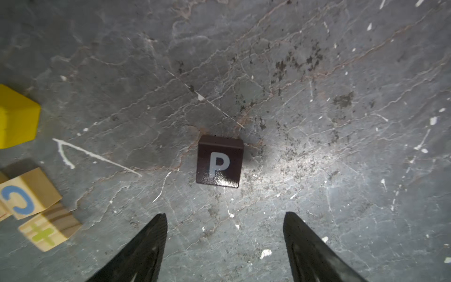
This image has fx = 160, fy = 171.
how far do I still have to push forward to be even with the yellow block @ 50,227 1.9 cm
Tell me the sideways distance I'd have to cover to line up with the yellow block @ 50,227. 14.0 cm to the left
